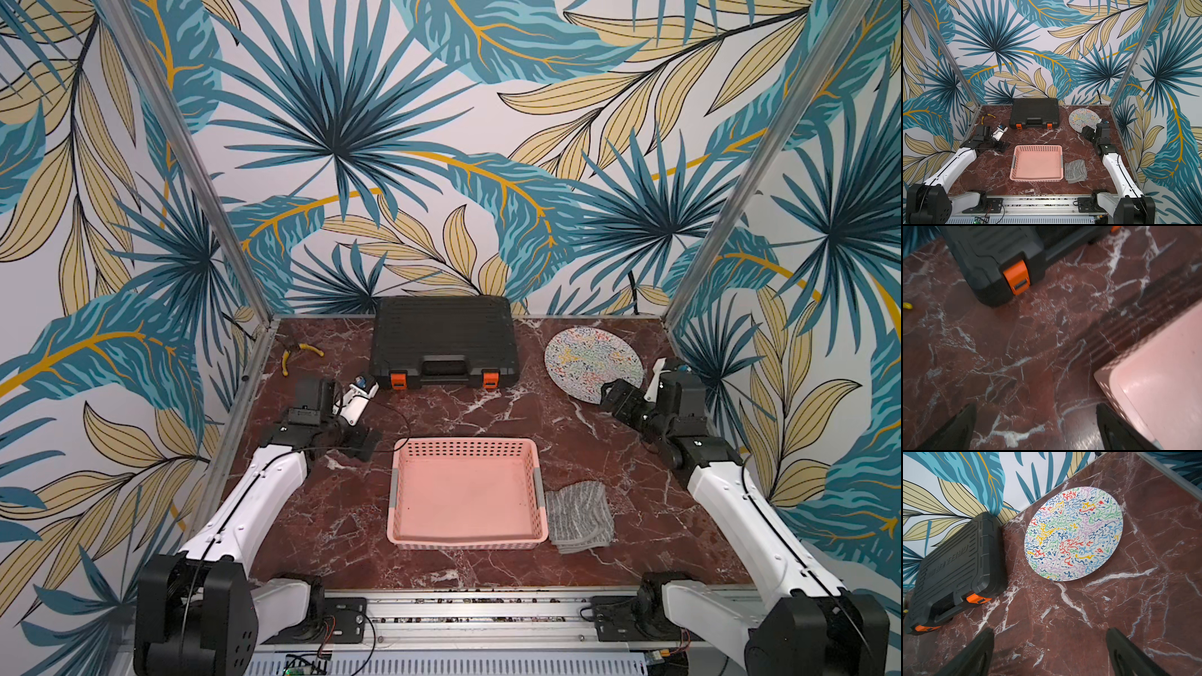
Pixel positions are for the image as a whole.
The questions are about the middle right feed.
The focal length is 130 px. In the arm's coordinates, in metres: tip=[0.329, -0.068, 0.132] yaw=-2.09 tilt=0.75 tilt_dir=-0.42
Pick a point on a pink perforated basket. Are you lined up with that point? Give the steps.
Pink perforated basket: at (1167, 371)
Going straight down, the gripper lands at: (1041, 390)
Gap right in the picture ≈ 0.196 m
Gap up in the picture ≈ 0.028 m
Picture right, in the arm's axes = (cos(yaw), sin(yaw)) = (cos(-2.09), sin(-2.09)) = (-0.496, -0.868)
Picture up, in the arm's axes = (-sin(yaw), cos(yaw)) = (0.868, -0.496)
Move = gap right * picture right + gap up * picture up = 0.196 * (-0.496, -0.868) + 0.028 * (0.868, -0.496) = (-0.073, -0.184) m
Target = tip + move = (0.329, -0.068) + (-0.073, -0.184) = (0.256, -0.252) m
Length of the move = sqrt((-0.073)^2 + (-0.184)^2) = 0.198 m
Lined up (within 0.02 m)? 0.198 >= 0.02, so no
